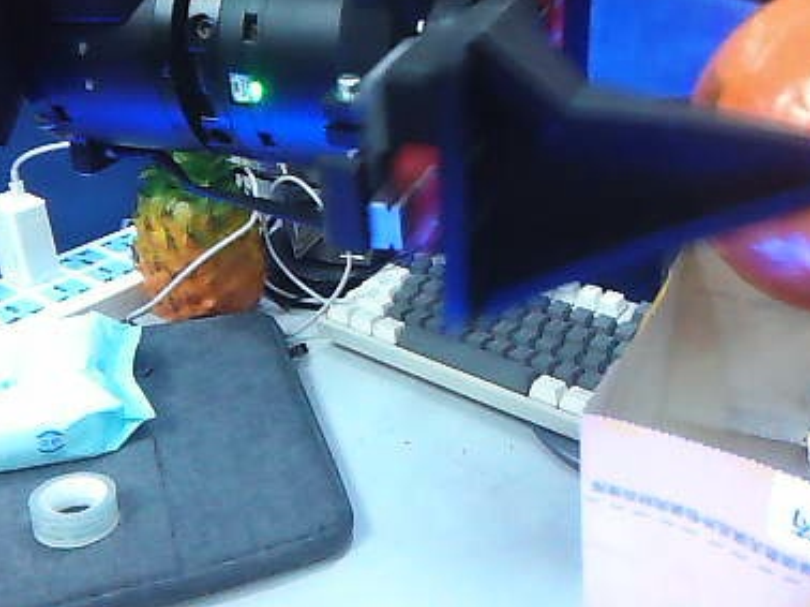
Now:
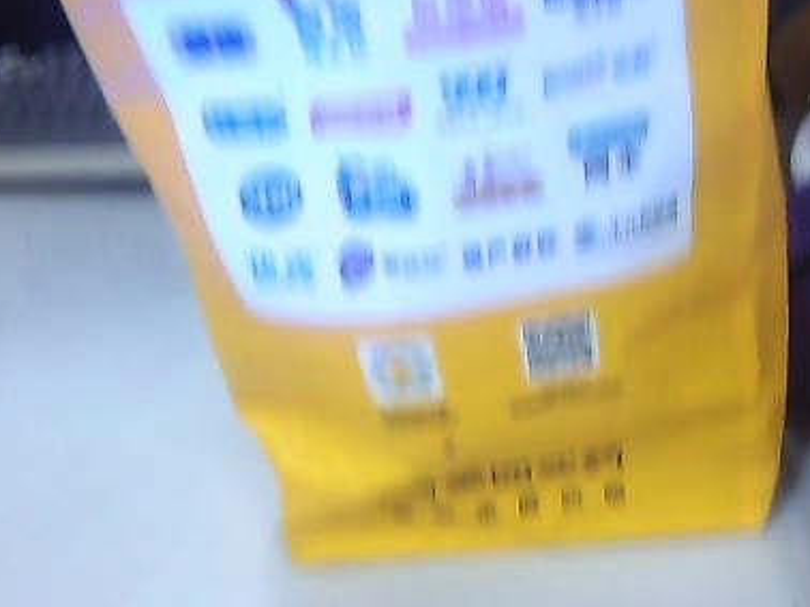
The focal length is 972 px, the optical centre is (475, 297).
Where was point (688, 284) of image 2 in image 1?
out of view
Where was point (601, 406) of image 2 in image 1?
out of view
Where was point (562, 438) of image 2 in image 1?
out of view
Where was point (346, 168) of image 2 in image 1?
out of view
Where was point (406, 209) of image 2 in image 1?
out of view
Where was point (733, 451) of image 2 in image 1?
out of view
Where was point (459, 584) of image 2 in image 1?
out of view
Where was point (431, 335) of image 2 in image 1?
out of view
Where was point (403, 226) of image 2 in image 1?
out of view
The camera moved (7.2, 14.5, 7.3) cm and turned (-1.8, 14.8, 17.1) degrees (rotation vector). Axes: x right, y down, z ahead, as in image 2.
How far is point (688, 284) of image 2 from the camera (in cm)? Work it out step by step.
Match in image 1: out of view, so can't triangulate
Depth: about 24.4 cm
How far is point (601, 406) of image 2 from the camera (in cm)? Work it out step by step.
Match in image 1: out of view, so can't triangulate
Depth: about 26.1 cm
